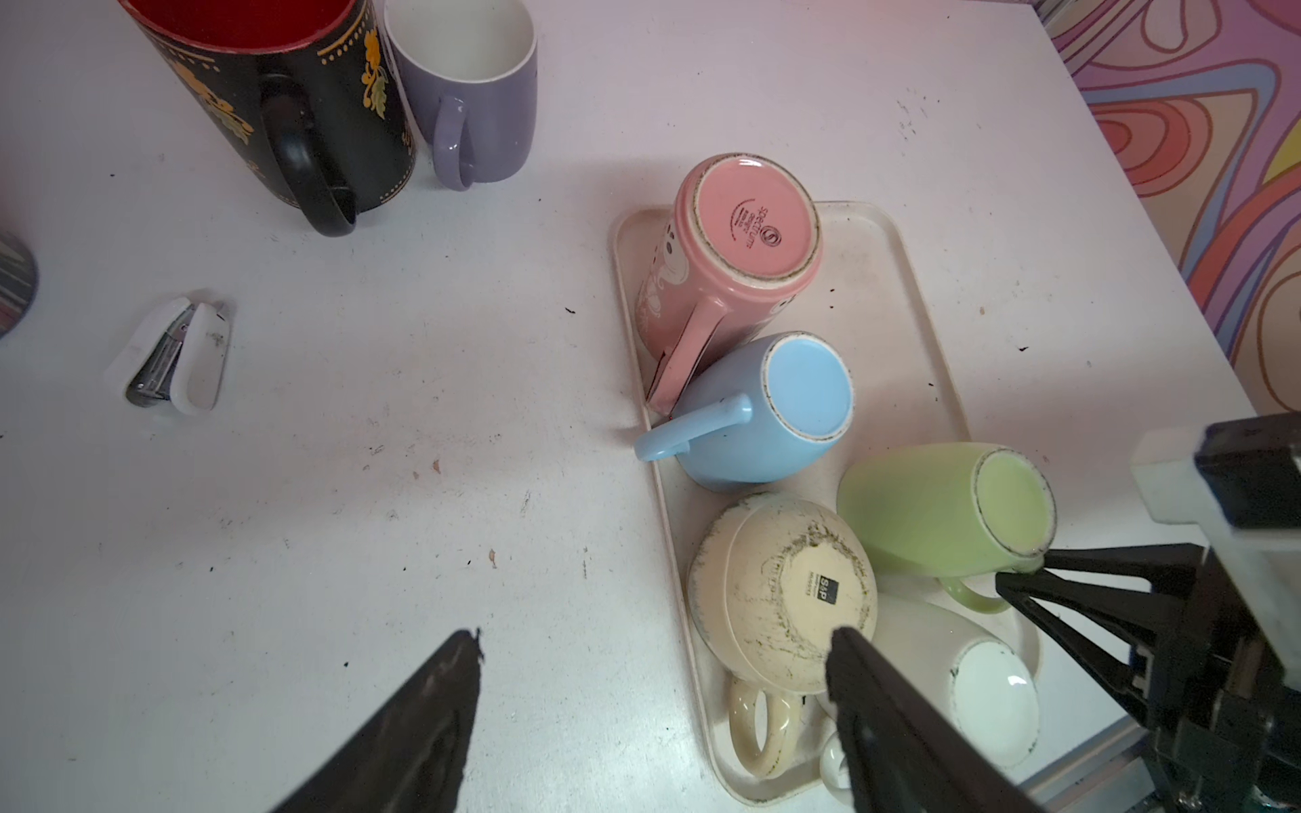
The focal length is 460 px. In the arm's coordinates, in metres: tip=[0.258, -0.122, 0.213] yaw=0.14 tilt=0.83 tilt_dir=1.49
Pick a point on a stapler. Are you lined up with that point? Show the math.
Stapler: at (175, 354)
Where the gripper would land, going straight down: (569, 602)
Gap right in the picture ≈ -0.220 m
Gap up in the picture ≈ 0.121 m
Picture right, in the arm's axes = (cos(yaw), sin(yaw)) = (cos(0.14), sin(0.14)) = (0.990, 0.140)
Picture up, in the arm's axes = (-sin(yaw), cos(yaw)) = (-0.140, 0.990)
Move = gap right * picture right + gap up * picture up = -0.220 * (0.990, 0.140) + 0.121 * (-0.140, 0.990) = (-0.235, 0.089) m
Target = tip + move = (0.258, -0.122) + (-0.235, 0.089) = (0.023, -0.033) m
Distance to move = sqrt((-0.235)^2 + 0.089^2) = 0.251 m
Lined up (within 0.02 m)? 0.251 >= 0.02, so no
